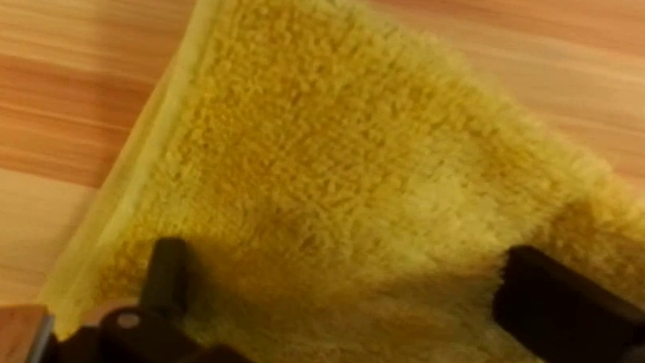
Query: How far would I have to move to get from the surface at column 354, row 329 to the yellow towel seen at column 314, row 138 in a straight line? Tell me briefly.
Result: Straight line: 5.0 cm.
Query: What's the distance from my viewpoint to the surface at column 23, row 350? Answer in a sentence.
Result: I'd estimate 9.4 cm.
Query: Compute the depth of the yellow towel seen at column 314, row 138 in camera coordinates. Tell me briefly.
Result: 13.4 cm or so.
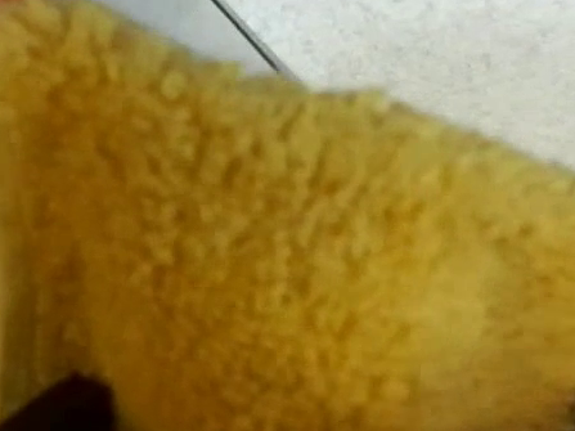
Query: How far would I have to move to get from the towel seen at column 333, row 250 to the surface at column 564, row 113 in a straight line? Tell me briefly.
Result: Straight line: 65.0 cm.
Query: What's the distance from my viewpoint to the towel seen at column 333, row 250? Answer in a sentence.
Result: I'd estimate 12.0 cm.
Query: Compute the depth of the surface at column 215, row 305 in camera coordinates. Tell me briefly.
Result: 12.1 cm or so.
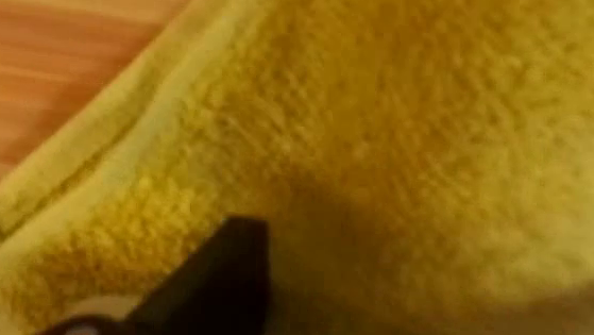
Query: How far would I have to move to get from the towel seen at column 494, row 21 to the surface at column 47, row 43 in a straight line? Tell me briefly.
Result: Straight line: 7.7 cm.
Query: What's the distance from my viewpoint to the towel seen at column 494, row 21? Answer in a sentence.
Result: I'd estimate 11.8 cm.
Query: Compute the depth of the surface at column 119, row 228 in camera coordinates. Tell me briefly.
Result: 13.7 cm or so.
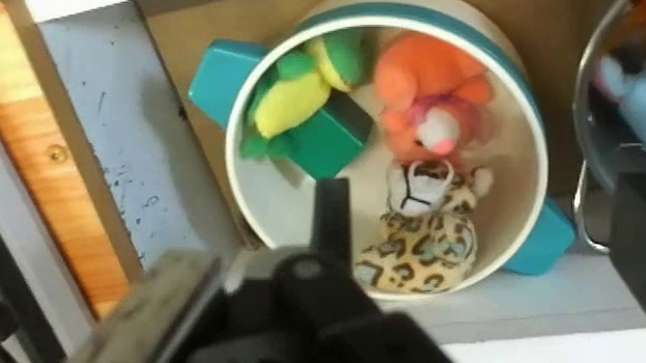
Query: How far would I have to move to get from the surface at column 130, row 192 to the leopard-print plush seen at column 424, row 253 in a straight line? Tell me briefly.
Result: Straight line: 12.3 cm.
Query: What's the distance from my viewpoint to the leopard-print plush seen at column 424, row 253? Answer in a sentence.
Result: I'd estimate 31.3 cm.
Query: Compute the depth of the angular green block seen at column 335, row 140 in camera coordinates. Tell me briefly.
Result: 32.7 cm or so.
